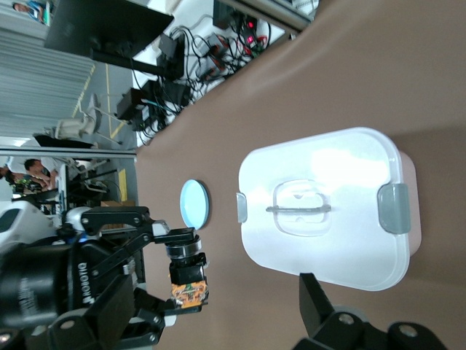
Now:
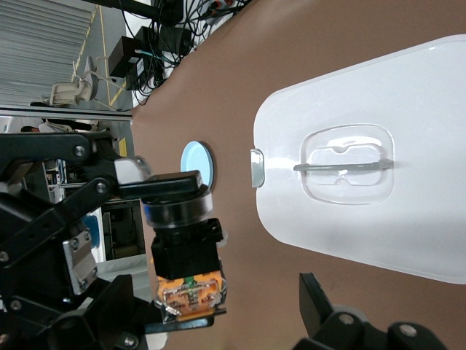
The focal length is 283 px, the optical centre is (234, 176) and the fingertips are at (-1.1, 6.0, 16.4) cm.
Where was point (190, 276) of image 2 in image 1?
[189, 283]
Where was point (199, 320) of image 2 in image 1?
[193, 308]
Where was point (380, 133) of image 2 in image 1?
[322, 187]
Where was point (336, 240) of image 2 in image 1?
[297, 263]
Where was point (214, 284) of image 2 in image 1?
[201, 288]
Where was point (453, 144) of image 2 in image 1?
[363, 197]
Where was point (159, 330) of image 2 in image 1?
[172, 313]
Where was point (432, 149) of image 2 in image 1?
[352, 200]
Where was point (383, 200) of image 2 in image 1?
[325, 233]
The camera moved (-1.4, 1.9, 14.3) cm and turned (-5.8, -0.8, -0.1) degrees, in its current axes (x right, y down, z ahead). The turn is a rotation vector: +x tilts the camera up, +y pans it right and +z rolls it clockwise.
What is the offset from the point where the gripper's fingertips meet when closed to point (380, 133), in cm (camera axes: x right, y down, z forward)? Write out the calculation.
In image 1: (322, 187)
Lens distortion: small
Corrected for the turn = (322, 187) rotated by (5.8, 0.8, 0.1) degrees = (326, 158)
Parallax in x = 326 - 380 = -54 px
Pixels from centre = 326 - 234 = 92 px
Depth = (focal length * move right - pixels from centre * move ahead) / parallax = (283 * (-1.4) - 92 * 14.3) / (-54) = (-396.2 - 1315.6) / (-54) = -1711.8 / (-54) = 31.7 cm
Right of the camera = (x - centre x) * depth / focal length = (380 - 234) * 31.7 / 283 = 16.4 cm
Down from the camera = (y - centre y) * depth / focal length = (133 - 176) * 31.7 / 283 = -4.8 cm
Offset = (right, down, depth) - fingertips = (16.4, -4.8, 31.7) - (-1.1, 6.0, 16.4) = (17.5, -10.8, 15.3) cm
Would the fingertips close on that exact spot? no
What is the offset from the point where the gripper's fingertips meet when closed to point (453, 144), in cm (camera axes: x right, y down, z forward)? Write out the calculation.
In image 1: (363, 197)
Lens distortion: small
Corrected for the turn = (363, 197) rotated by (5.8, 0.8, 0.1) degrees = (367, 169)
Parallax in x = 367 - 453 = -86 px
Pixels from centre = 367 - 234 = 133 px
Depth = (focal length * move right - pixels from centre * move ahead) / parallax = (283 * (-1.4) - 133 * 14.3) / (-86) = (-396.2 - 1901.9) / (-86) = -2298.1 / (-86) = 26.7 cm
Right of the camera: about 20.9 cm
Down from the camera: about -3.0 cm
Offset = (right, down, depth) - fingertips = (20.9, -3.0, 26.7) - (-1.1, 6.0, 16.4) = (22.0, -9.0, 10.3) cm
Would the fingertips close on that exact spot? no
